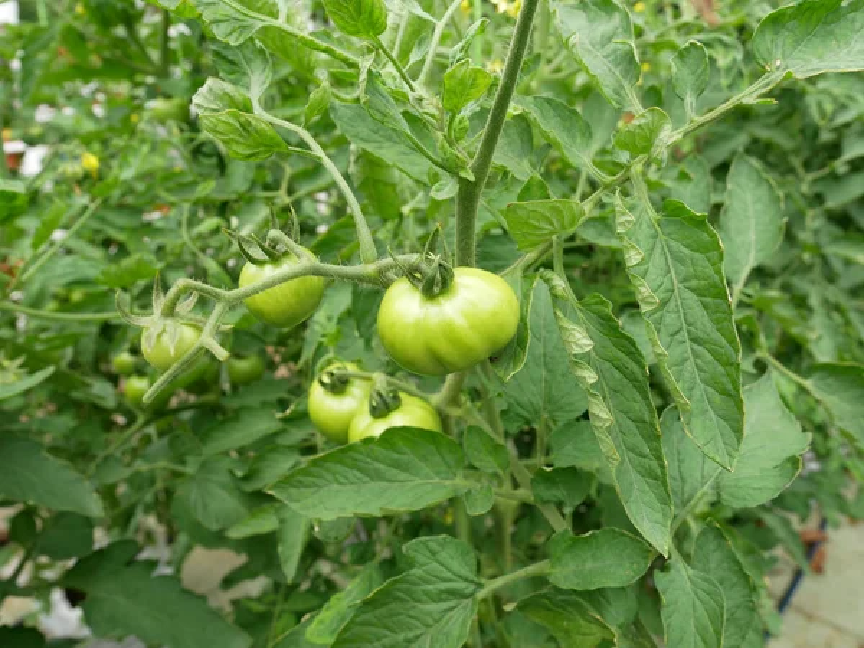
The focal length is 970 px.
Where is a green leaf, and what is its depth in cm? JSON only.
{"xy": [687, 318], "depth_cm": 39.7}
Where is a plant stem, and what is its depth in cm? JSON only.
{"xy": [339, 180], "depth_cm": 43.3}
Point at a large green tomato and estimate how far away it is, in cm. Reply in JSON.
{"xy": [448, 323], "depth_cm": 39.1}
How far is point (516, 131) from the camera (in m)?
0.459
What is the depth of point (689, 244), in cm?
40.2
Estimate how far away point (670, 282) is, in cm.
40.1
